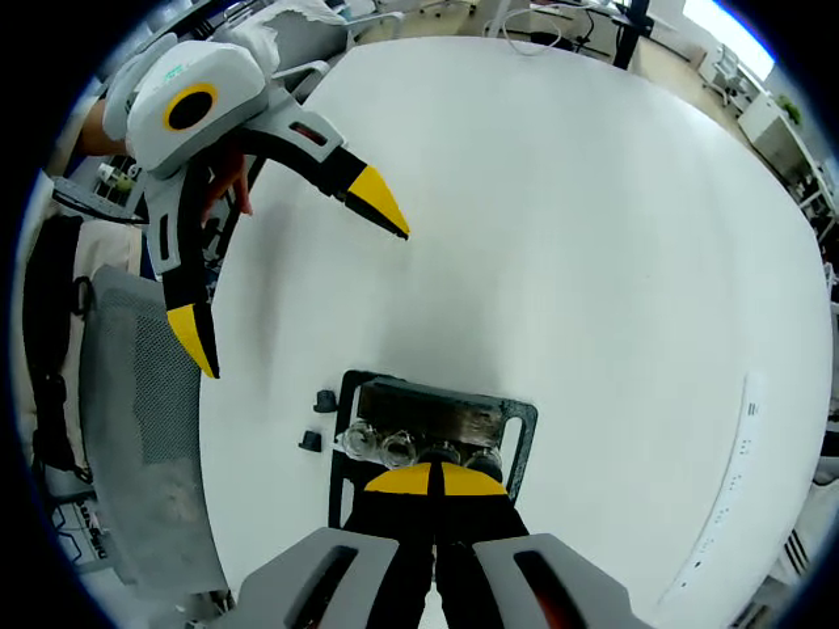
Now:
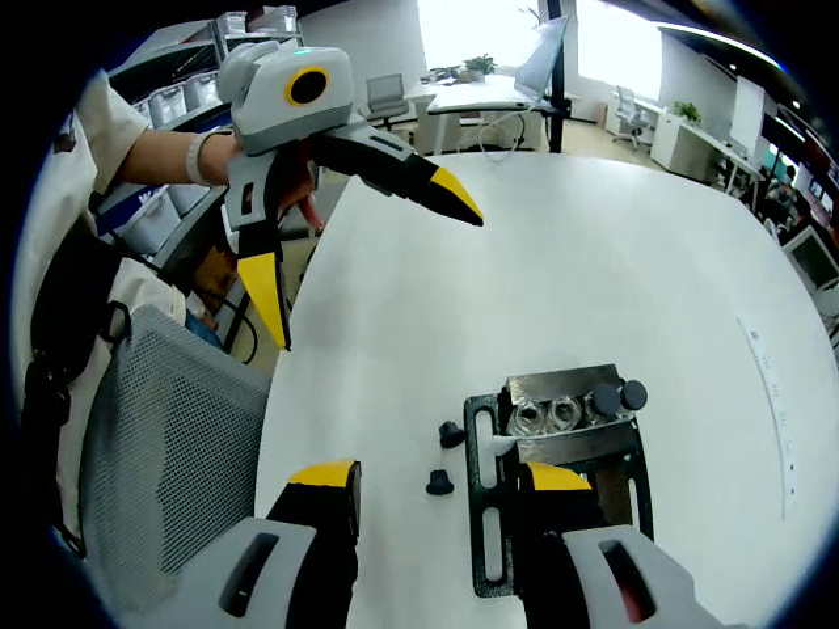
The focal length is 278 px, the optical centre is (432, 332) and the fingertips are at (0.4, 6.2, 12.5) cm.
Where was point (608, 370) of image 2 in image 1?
[485, 420]
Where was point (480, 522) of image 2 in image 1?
[335, 487]
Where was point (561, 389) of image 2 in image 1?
[415, 420]
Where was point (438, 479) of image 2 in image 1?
[309, 439]
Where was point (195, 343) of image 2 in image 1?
[149, 285]
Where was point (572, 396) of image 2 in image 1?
[417, 436]
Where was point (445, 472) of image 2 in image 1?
[317, 435]
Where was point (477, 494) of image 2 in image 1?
[338, 463]
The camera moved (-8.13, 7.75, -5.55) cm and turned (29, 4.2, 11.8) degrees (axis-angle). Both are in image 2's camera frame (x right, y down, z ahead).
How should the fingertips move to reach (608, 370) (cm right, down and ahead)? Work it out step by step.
In image 1: (485, 420)
Lens distortion: large, but it has little effect on this depth
Corrected for the turn = (485, 420) rotated by (-29, -4.2, -11.8) degrees = (520, 602)
Shift in y = 602 - 370 = 232 px
Pixels from centre = 602 - 332 = 270 px
Depth = (focal length × move down - pixels from centre × move ahead) / shift = (278 × 7.75 - 270 × (-5.55)) / 232 = (2154.5 - (-1498.5)) / 232 = 3653 / 232 = 15.7 cm
Right of the camera ≈ 11.7 cm
Down from the camera ≈ 2.5 cm
Offset = (right, down, depth) - fingertips = (11.7, 2.5, 15.7) - (0.4, 6.2, 12.5) = (11.3, -3.7, 3.2) cm
Between the fingers? no
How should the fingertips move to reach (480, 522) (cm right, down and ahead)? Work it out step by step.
In image 1: (335, 487)
Lens distortion: large, but it has little effect on this depth
Corrected for the turn = (335, 487) rotated by (-29, -4.2, -11.8) degrees = (314, 836)
Shift in y = 836 - 522 = 314 px
Pixels from centre = 836 - 332 = 504 px
Depth = (focal length × move down - pixels from centre × move ahead) / shift = (278 × 7.75 - 504 × (-5.55)) / 314 = (2154.5 - (-2797.2)) / 314 = 4951.7 / 314 = 15.8 cm
Right of the camera ≈ 3.3 cm
Down from the camera ≈ 13.2 cm
Offset = (right, down, depth) - fingertips = (3.3, 13.2, 15.8) - (0.4, 6.2, 12.5) = (2.9, 7.0, 3.3) cm
Between the fingers? no
